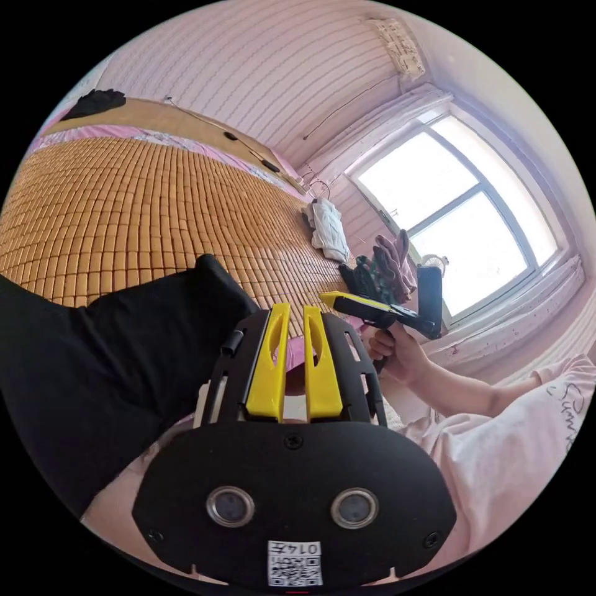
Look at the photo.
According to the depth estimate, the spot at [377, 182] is 166.3 centimeters from the camera.
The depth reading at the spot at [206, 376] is 24.9 centimeters.
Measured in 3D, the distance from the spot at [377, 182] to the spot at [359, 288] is 168.3 centimeters.
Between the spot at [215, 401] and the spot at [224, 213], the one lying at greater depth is the spot at [224, 213].
